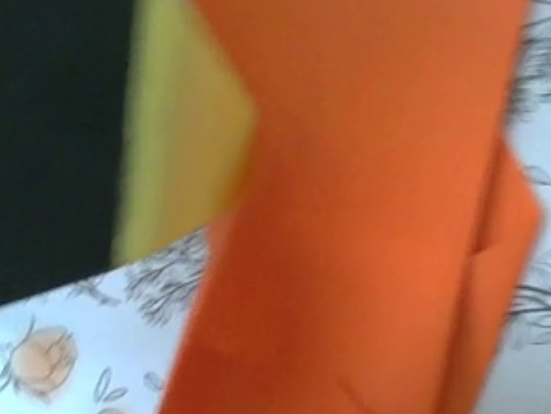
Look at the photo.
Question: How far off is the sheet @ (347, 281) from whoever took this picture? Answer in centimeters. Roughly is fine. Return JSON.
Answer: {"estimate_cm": 15}

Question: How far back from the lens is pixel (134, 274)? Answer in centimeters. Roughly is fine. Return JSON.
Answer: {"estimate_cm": 17}

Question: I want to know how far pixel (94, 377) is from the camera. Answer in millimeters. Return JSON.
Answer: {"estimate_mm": 167}

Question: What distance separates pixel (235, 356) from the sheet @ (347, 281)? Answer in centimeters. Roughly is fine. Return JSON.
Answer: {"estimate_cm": 3}

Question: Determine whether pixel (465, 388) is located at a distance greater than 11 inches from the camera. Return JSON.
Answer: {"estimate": false}

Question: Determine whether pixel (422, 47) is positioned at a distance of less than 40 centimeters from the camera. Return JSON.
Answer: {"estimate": true}

